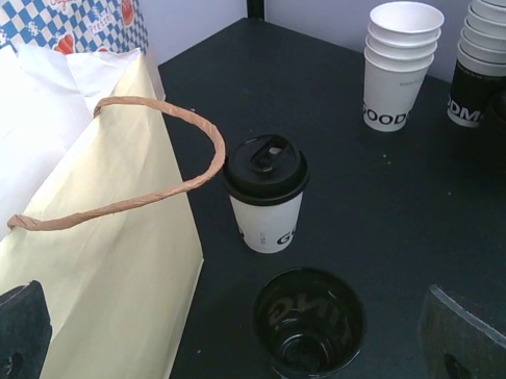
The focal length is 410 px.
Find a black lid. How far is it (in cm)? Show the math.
Pixel: (267, 173)
Opposite edges: (227, 184), (304, 158)
Span in pixels = sqrt((304 - 227)^2 + (184 - 158)^2) = 81 px
Real span ≈ 7.9 cm
Depth = focal length * real span / span in pixels = 410 * 7.9 / 81 = 40.0 cm
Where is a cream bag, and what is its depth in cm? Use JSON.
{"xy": [117, 274], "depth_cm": 24.8}
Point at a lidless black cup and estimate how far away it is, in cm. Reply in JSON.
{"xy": [308, 313], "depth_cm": 37.9}
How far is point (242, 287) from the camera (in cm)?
43.8
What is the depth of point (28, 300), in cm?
8.8
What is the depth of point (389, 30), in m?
0.48
